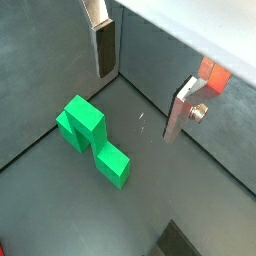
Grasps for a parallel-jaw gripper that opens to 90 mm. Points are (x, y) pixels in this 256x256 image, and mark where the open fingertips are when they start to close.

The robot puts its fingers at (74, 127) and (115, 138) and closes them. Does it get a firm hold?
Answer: No

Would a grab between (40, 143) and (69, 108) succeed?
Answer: No

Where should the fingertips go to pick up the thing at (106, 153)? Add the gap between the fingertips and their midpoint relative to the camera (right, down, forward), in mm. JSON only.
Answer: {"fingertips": [[71, 148], [90, 101]], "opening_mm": 83, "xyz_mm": [-76, -8, 276]}

